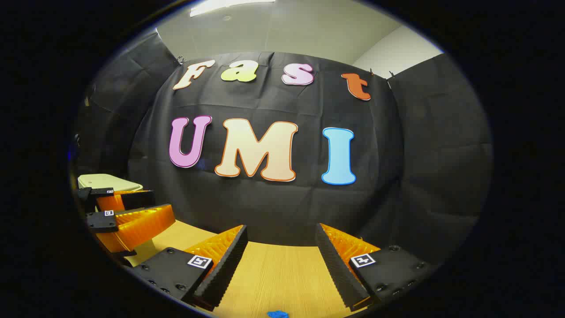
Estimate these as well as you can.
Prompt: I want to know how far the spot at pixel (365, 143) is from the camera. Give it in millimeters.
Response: It's roughly 591 mm from the lens.

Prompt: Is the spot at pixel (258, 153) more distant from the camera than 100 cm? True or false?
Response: false

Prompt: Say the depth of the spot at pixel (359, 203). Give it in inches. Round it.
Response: It's 21 in away.

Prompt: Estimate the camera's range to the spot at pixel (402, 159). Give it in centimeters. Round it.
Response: Close to 59 cm.

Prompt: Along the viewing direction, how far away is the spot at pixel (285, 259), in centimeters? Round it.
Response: Its depth is about 43 cm.

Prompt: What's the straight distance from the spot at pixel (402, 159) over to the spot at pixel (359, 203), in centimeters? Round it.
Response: Around 42 cm.

